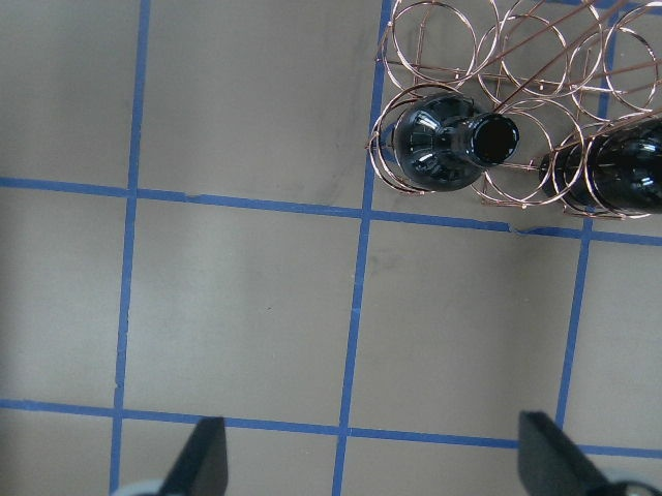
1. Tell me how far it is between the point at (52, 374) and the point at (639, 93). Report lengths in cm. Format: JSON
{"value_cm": 69.5}
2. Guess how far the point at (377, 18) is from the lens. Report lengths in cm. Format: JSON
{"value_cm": 49.1}
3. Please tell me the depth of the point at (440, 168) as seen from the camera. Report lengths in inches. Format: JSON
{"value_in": 13.1}
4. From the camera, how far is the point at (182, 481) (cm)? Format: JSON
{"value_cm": 11.0}
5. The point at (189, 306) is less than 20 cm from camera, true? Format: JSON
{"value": false}
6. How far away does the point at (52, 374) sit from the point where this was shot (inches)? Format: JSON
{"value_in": 20.4}
